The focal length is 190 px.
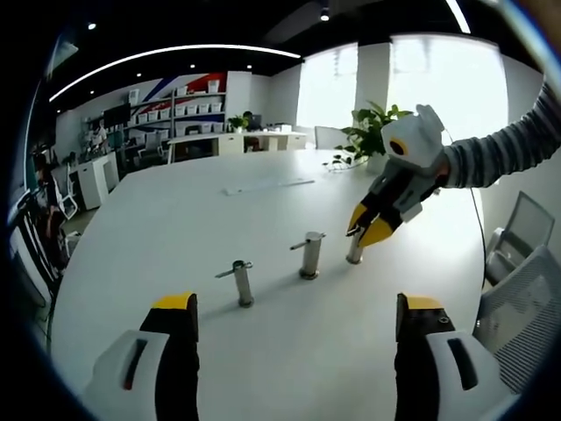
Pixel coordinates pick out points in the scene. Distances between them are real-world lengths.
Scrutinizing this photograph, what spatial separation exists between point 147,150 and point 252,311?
4719 mm

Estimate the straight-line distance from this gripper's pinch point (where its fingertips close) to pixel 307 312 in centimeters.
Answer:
9.3

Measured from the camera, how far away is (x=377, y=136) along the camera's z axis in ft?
2.343

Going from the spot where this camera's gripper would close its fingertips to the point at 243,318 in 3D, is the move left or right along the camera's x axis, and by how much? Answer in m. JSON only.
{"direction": "left", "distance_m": 0.058}

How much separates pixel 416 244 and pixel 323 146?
148.0 cm

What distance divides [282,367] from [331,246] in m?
0.213

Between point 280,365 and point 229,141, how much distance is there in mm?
2818

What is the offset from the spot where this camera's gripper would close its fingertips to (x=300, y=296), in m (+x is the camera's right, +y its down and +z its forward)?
(0.005, 0.041, 0.096)

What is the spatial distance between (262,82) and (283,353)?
607.8 centimetres

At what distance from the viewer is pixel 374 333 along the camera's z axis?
0.161m

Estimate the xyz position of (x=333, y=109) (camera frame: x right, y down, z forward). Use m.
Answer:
(0.782, -2.034, 3.133)

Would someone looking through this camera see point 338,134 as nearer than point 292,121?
Yes

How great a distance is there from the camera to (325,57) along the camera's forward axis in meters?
2.850

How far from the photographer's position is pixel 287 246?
0.982ft

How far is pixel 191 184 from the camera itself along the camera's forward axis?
0.531m

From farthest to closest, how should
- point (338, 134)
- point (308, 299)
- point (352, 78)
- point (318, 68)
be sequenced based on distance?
1. point (318, 68)
2. point (352, 78)
3. point (338, 134)
4. point (308, 299)

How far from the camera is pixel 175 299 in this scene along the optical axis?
0.083m

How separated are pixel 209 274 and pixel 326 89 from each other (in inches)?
156.74

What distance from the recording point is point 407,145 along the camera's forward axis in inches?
6.72

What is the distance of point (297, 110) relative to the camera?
3.967m

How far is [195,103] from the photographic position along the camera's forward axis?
373.9cm

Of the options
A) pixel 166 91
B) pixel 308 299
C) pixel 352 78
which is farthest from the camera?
pixel 166 91

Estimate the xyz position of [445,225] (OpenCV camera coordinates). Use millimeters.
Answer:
(434, 32, 398)

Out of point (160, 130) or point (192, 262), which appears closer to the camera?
point (192, 262)

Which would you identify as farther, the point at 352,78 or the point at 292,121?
the point at 292,121

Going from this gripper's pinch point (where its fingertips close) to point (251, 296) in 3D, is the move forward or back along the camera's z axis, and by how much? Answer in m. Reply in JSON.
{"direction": "forward", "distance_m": 0.077}

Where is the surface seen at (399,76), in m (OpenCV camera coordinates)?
(1.548, -2.008, 1.818)
